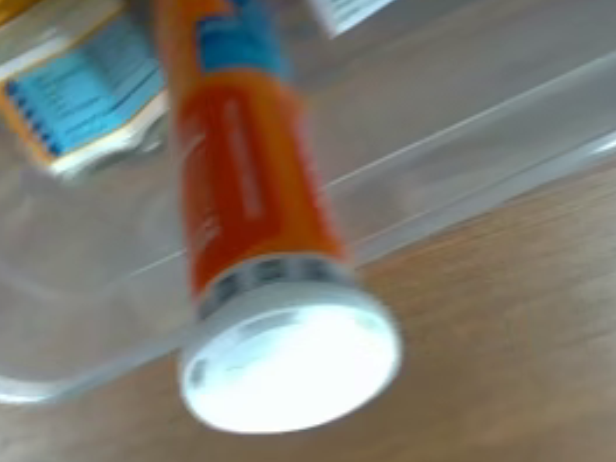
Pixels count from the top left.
[request] To centre the small jar @ (x=52, y=40), which direction would be counterproductive to pan, left or right?
[reply] Right
[request] If the photo were rotated a quarter turn counterclockwise, would the container @ (x=612, y=15) end up nearer the top or bottom?
[reply] Top
[request] When shrinking the frame from the right edge only, which survives the crop longest, the small jar @ (x=52, y=40) or the white cap @ (x=290, y=355)?
[reply] The small jar
[request] To get the container @ (x=612, y=15) more centred, should the arm rotate the camera a bit left?
[reply] No
